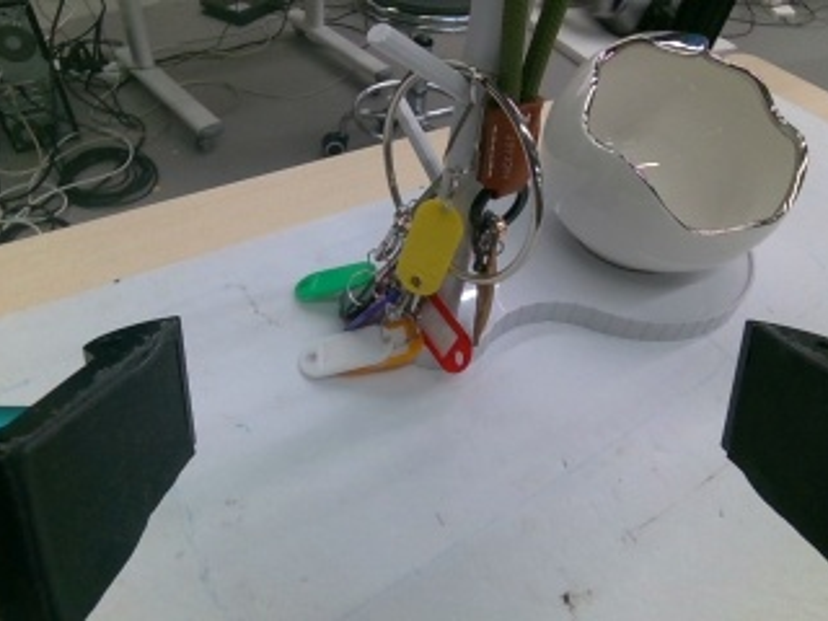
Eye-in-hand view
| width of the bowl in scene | 12.3 cm |
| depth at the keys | 26.3 cm |
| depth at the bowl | 34.2 cm |
